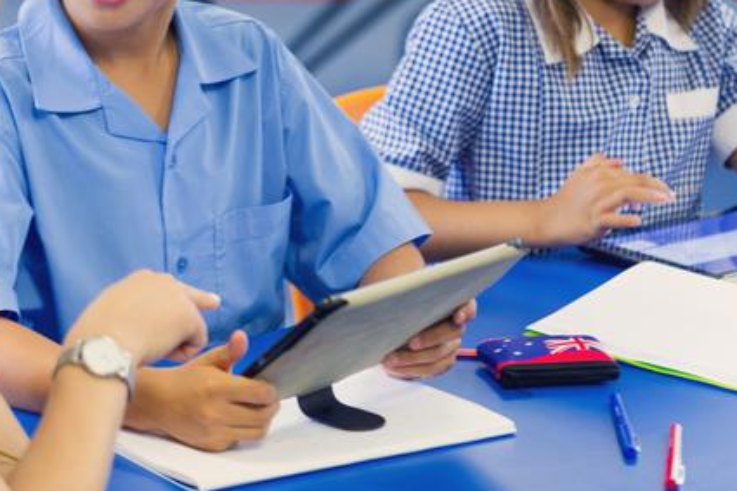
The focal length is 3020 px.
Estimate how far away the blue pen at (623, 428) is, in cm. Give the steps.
Edges: (612, 393), (634, 463)
Real size across the line of sight ≈ 6.6 cm
Size in pixels = √((634 − 612)² + (463 − 393)²) = 73 px
Distance from the camera = focal length × real size / size in pixels = 3020 × 6.6 / 73 = 273.0 cm
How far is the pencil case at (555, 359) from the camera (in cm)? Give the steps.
Edges: (482, 364), (613, 357)
Real size across the line of sight ≈ 12.3 cm
Size in pixels = √((613 − 482)² + (364 − 357)²) = 131 px
Distance from the camera = focal length × real size / size in pixels = 3020 × 12.3 / 131 = 283.6 cm
